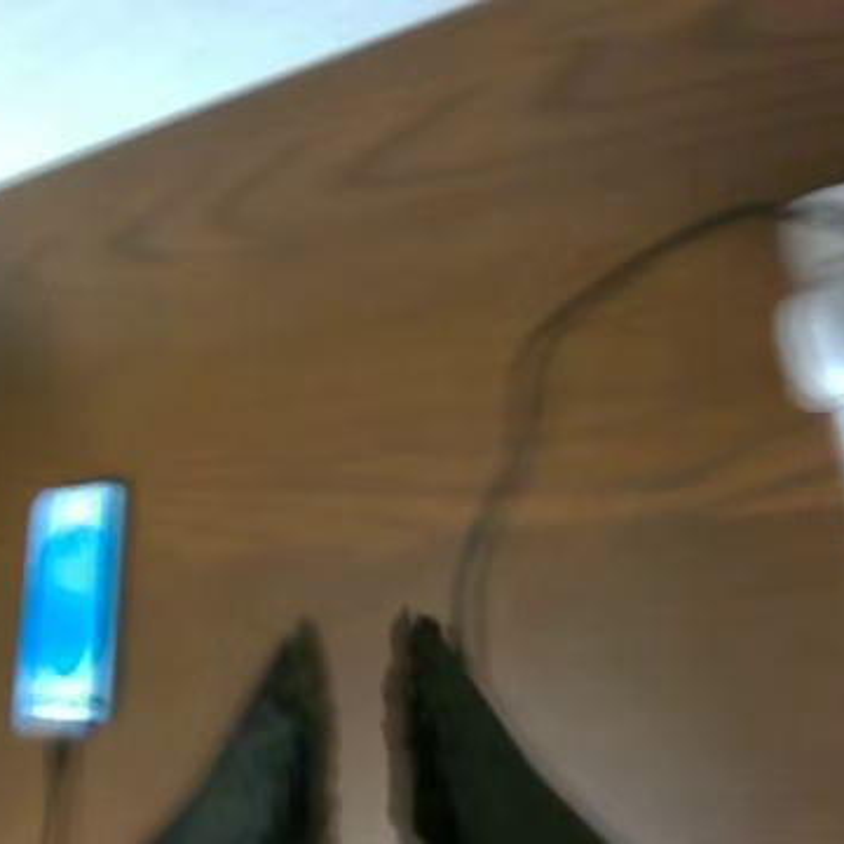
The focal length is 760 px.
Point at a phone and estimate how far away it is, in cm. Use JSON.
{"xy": [78, 514], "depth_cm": 53.3}
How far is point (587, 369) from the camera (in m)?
0.405
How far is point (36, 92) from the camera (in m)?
0.580
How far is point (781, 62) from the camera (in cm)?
40.0
